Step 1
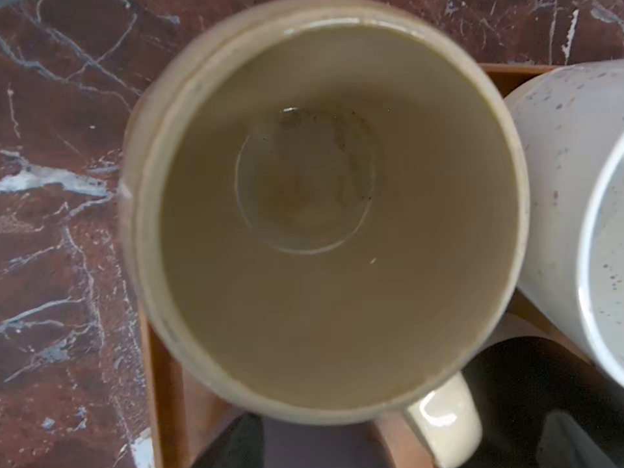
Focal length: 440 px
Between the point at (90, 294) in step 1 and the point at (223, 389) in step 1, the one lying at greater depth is the point at (90, 294) in step 1.
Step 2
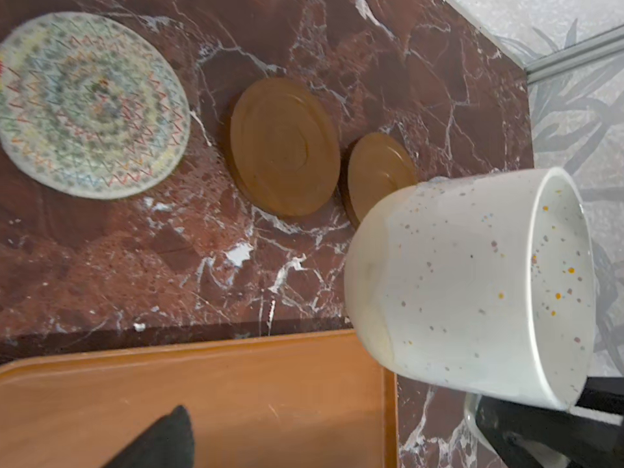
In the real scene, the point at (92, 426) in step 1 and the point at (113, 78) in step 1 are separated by 13.4 cm, point to point.
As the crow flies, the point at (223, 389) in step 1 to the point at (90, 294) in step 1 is 12.6 cm.
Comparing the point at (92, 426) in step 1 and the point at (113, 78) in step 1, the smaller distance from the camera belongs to the point at (113, 78) in step 1.
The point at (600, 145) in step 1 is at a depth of 9.0 cm.
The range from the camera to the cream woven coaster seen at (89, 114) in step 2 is 28.9 cm.
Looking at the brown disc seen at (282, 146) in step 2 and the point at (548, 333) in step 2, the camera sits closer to the point at (548, 333) in step 2.
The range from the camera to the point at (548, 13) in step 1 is 16.8 cm.
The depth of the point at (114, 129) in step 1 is 18.0 cm.
